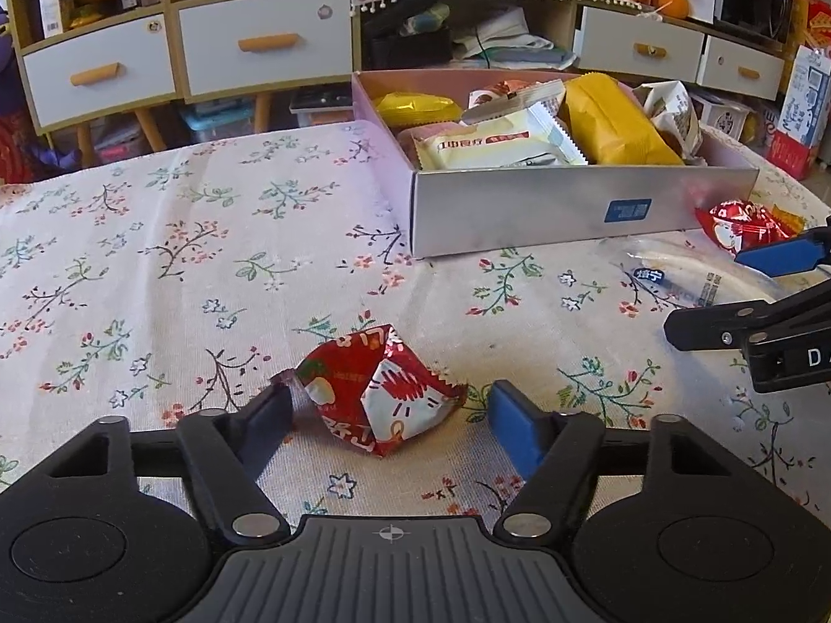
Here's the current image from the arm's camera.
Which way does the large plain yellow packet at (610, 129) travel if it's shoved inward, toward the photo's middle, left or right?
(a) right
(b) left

(b) left

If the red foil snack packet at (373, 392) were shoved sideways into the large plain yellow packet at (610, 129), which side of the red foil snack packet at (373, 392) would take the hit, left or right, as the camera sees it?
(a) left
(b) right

(b) right

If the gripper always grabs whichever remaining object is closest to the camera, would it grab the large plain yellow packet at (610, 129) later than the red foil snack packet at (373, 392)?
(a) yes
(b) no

(a) yes

